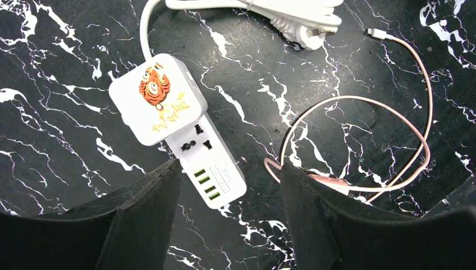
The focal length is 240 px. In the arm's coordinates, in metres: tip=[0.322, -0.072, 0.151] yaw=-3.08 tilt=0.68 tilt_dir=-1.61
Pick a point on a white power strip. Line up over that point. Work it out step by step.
White power strip: at (216, 169)
Where the gripper would land: (222, 129)
Error right in the image ≈ -0.008 m
Error up in the image ≈ -0.038 m
Image right, in the arm's axes = (cos(yaw), sin(yaw)) = (cos(-3.08), sin(-3.08)) = (-0.998, -0.062)
Image up, in the arm's axes = (-sin(yaw), cos(yaw)) = (0.062, -0.998)
Move = error right × image right + error up × image up = -0.008 × (-0.998, -0.062) + (-0.038) × (0.062, -0.998) = (0.006, 0.038) m
New position = tip + move = (0.322, -0.072) + (0.006, 0.038) = (0.328, -0.034) m
Distance to move = √(0.006² + 0.038²) = 0.038 m
Lined up to begin with (within 0.02 m)? 0.038 ≥ 0.02, so no
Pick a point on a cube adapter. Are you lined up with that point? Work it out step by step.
Cube adapter: at (160, 98)
Where the gripper would land: (222, 129)
Error right in the image ≈ -0.050 m
Error up in the image ≈ 0.039 m
Image right, in the arm's axes = (cos(yaw), sin(yaw)) = (cos(-3.08), sin(-3.08)) = (-0.998, -0.062)
Image up, in the arm's axes = (-sin(yaw), cos(yaw)) = (0.062, -0.998)
Move = error right × image right + error up × image up = -0.050 × (-0.998, -0.062) + 0.039 × (0.062, -0.998) = (0.052, -0.036) m
New position = tip + move = (0.322, -0.072) + (0.052, -0.036) = (0.374, -0.108) m
Distance to move = √(0.052² + (-0.036)²) = 0.063 m
Lined up (within 0.02 m)? 0.063 ≥ 0.02, so no
